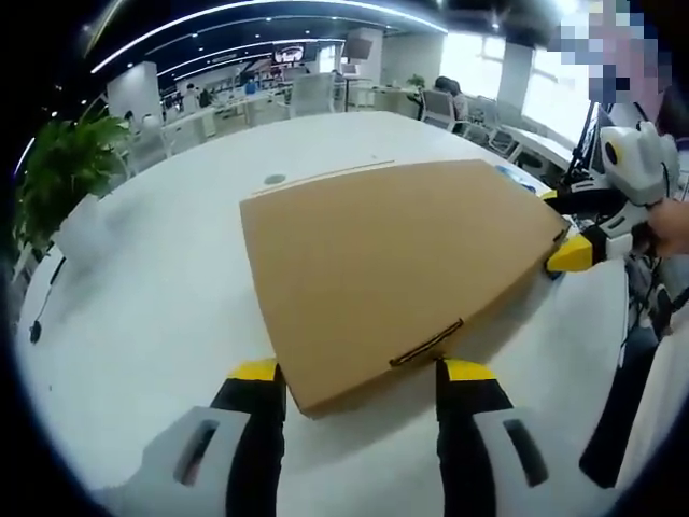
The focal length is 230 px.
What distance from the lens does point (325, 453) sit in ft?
0.39

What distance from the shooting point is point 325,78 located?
5.710 feet

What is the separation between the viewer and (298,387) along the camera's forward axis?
7.9cm

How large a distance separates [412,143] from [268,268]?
0.59 meters

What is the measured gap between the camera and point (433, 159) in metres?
0.48

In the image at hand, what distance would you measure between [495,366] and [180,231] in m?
0.45

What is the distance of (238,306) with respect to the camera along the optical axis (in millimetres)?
199

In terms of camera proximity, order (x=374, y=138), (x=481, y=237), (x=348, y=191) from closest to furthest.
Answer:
(x=481, y=237) < (x=348, y=191) < (x=374, y=138)

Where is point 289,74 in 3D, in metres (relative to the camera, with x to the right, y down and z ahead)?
(-0.937, -2.558, 2.210)

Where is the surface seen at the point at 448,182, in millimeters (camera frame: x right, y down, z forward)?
(83, -73, 187)

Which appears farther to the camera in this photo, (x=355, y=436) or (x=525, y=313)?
(x=525, y=313)

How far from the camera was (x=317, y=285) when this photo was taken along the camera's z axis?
4.31 inches

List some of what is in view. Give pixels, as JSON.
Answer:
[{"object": "white table", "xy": [162, 312]}]

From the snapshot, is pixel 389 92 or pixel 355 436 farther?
pixel 389 92

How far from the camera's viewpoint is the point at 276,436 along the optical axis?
63mm

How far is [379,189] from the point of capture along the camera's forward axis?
16.8 cm

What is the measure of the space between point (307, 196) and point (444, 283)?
0.358ft

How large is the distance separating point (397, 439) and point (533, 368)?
0.15 m
